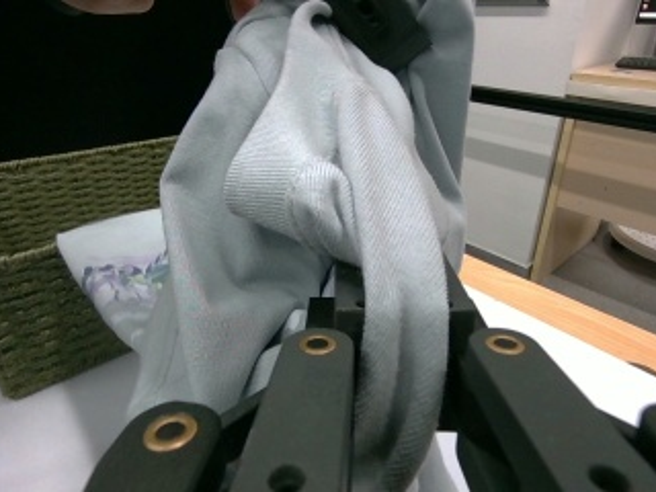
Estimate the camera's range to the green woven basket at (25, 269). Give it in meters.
0.338m or so.
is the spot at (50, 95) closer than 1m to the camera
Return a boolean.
True
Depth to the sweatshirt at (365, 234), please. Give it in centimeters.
About 8.3cm.
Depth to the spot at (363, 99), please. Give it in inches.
Somewhere near 3.7in.
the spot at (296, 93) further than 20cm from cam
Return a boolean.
False
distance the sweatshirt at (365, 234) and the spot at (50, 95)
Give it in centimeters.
Roughly 78.3cm.
